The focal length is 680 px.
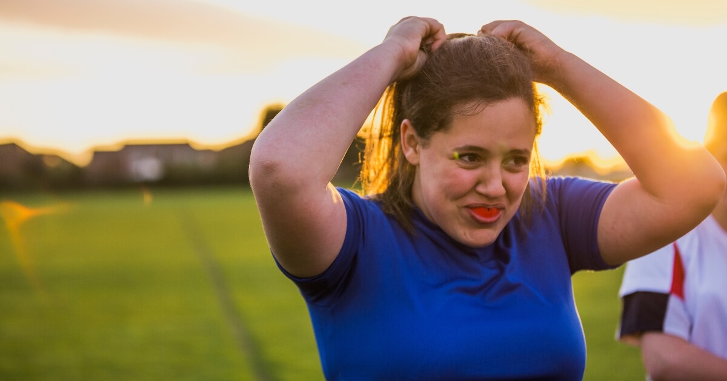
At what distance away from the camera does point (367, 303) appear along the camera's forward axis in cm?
174

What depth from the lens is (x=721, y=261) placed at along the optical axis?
2.40 m

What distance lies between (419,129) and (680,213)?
0.77 metres

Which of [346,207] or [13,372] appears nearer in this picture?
[346,207]

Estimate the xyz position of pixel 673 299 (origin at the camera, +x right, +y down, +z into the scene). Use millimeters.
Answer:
(1094, 385, 2396)

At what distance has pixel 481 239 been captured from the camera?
185cm

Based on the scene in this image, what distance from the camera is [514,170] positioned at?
184 cm

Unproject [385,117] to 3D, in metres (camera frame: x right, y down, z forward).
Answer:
(0.07, -0.23, 2.16)

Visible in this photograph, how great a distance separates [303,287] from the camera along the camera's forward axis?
5.78 feet

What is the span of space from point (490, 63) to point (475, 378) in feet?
2.77

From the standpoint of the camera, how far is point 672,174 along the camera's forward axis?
1927mm

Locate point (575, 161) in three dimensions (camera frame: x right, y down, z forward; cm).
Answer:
(84, -11, 271)

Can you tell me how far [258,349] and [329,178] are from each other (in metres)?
4.94

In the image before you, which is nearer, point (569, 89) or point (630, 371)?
point (569, 89)

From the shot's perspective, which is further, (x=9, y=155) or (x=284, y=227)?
(x=9, y=155)

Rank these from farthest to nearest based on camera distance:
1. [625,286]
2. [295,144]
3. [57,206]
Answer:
[57,206] > [625,286] > [295,144]

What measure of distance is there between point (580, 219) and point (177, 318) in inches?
256

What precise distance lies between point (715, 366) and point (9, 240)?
2134 centimetres

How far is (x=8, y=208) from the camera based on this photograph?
39312mm

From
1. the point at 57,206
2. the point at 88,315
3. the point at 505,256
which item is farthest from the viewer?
the point at 57,206

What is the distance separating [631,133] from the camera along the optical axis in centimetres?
198

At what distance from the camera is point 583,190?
2096mm

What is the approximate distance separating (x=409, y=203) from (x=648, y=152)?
71 cm
